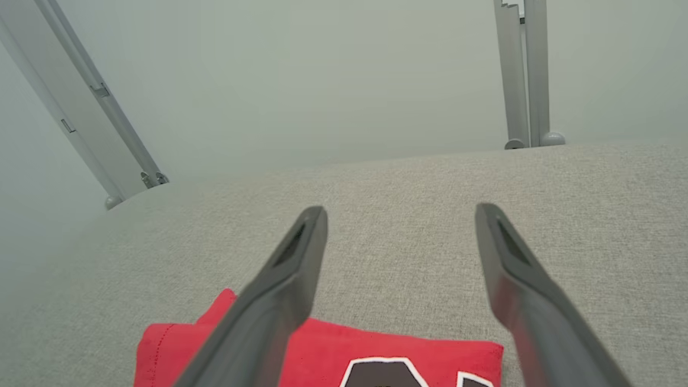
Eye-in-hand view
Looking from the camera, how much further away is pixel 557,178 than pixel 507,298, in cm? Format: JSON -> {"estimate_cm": 24}
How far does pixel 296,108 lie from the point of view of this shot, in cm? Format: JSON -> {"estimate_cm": 82}
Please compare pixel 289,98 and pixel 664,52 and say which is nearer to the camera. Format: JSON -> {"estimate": "pixel 664,52"}
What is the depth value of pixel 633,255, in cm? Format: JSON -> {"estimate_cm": 22}
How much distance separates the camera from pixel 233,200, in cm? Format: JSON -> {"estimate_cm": 49}
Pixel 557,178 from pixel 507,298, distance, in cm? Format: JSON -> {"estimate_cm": 29}
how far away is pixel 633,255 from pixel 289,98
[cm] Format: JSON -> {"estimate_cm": 71}
